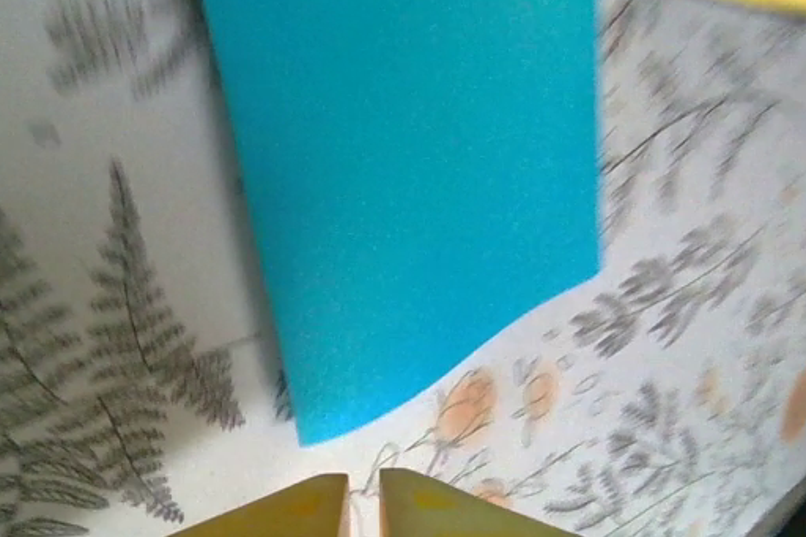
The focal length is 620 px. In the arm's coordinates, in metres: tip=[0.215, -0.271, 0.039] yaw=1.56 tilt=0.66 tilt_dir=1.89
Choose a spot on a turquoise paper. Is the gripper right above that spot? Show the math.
Turquoise paper: pixel (405, 51)
Spot straight below the gripper: (277, 432)
Error right in the picture ~ 0.029 m
Error up in the picture ~ 0.068 m
Picture right, in the arm's axes = (cos(yaw), sin(yaw)) = (cos(1.56), sin(1.56)) = (0.011, 1.000)
Picture up, in the arm's axes = (-sin(yaw), cos(yaw)) = (-1.000, 0.011)
Move = error right * picture right + error up * picture up = 0.029 * (0.011, 1.000) + 0.068 * (-1.000, 0.011) = (-0.068, 0.030) m
Target = tip + move = (0.215, -0.271) + (-0.068, 0.030) = (0.147, -0.241) m
Distance to move = sqrt((-0.068)**2 + 0.030**2) = 0.074 m
Lined up (within 0.02 m)? 0.074 >= 0.02, so no
